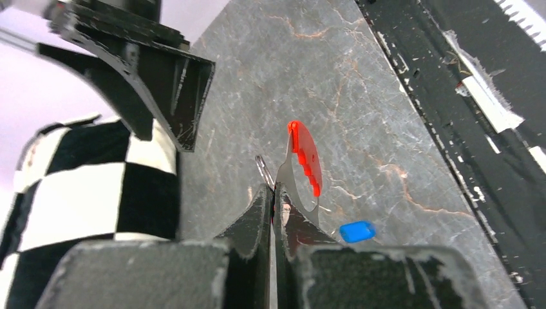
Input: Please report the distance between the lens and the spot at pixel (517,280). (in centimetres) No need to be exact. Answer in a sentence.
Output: The range from the camera to the spot at pixel (517,280) is 23 centimetres.
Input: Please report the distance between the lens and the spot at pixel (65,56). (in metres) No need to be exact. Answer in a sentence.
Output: Seen from the camera, the spot at pixel (65,56) lies at a depth of 0.24 metres.
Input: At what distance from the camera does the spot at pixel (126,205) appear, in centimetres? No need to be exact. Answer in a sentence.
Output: Looking through the camera, the spot at pixel (126,205) is about 53 centimetres away.
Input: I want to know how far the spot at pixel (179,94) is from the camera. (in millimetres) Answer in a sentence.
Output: The camera is separated from the spot at pixel (179,94) by 224 millimetres.
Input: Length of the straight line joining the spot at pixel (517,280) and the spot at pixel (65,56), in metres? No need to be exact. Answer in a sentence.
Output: As the crow flies, the spot at pixel (517,280) to the spot at pixel (65,56) is 0.43 metres.
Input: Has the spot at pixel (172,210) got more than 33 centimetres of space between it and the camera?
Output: Yes.
